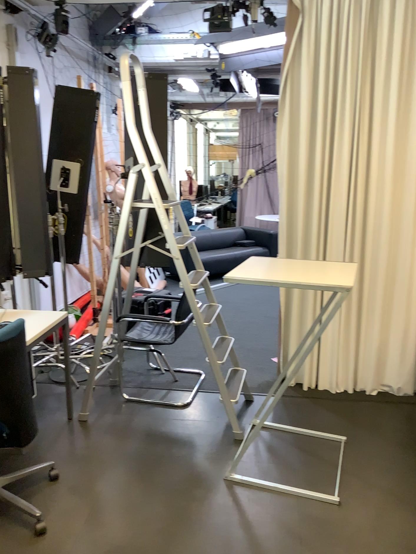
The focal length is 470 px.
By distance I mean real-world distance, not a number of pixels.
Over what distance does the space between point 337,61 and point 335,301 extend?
170 centimetres

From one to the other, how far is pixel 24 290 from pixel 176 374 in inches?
52.6

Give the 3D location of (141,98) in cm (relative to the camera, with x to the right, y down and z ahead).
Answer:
(-41, -110, 289)

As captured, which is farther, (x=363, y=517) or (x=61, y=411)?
(x=61, y=411)

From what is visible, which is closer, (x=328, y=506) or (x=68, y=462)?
(x=328, y=506)

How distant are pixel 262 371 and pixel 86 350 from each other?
148 cm

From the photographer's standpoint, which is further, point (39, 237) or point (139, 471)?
point (39, 237)

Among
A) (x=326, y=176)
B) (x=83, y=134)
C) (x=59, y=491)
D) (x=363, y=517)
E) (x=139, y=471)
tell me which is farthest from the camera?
(x=83, y=134)

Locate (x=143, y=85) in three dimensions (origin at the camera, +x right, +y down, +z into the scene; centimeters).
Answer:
(-41, -121, 294)

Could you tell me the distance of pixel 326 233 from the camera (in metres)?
3.25

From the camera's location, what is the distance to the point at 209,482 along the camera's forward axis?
8.04 ft

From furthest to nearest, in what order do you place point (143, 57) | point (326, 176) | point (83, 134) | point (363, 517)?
point (83, 134), point (326, 176), point (143, 57), point (363, 517)

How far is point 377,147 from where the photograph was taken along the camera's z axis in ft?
10.0

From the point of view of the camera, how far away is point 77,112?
349 cm

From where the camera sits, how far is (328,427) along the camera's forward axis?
2.96 metres

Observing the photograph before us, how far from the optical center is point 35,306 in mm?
3194

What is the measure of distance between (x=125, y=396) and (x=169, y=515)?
124 cm

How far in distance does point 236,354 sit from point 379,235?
1.75 m

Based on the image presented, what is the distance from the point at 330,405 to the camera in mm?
3243

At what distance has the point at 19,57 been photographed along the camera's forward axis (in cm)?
372

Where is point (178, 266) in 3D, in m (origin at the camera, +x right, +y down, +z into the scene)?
(-0.18, -0.06, 2.82)

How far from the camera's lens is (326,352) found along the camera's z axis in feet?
11.2

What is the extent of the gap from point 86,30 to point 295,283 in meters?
3.09
